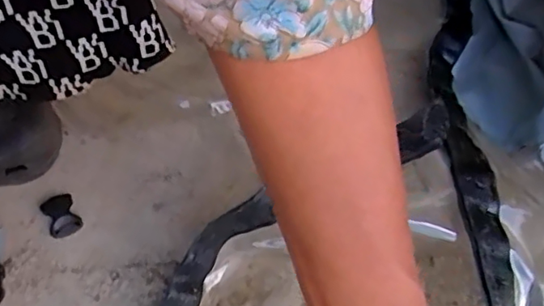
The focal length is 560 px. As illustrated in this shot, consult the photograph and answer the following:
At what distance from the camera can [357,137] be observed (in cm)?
22.4

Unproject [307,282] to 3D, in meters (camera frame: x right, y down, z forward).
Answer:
(0.015, 0.057, 0.245)

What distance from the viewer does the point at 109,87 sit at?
0.554 m

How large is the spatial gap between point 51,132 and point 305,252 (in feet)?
1.074

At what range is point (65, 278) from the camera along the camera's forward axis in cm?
44.8

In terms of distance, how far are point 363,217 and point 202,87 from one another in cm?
36.4

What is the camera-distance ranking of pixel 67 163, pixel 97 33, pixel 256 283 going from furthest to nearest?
pixel 67 163 → pixel 256 283 → pixel 97 33

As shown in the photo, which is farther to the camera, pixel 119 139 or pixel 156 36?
pixel 119 139

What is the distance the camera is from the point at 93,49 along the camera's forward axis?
395 millimetres

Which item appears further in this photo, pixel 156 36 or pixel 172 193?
pixel 172 193

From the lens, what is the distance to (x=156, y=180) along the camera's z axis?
50.6 cm

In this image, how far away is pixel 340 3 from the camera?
0.709ft

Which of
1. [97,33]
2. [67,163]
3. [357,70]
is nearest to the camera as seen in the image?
[357,70]

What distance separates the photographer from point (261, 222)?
435mm

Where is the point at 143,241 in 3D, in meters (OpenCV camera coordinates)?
(-0.108, 0.074, 0.472)

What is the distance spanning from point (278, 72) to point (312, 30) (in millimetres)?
21

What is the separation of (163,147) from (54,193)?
4.06 inches

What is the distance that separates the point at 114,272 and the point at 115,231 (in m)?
0.038

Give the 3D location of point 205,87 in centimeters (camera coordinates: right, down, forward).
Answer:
(-6.7, -6.6, 56.1)

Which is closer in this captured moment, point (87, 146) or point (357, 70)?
point (357, 70)

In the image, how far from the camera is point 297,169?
0.227 m

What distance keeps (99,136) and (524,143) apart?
15.76 inches

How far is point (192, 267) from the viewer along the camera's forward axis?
0.425 metres
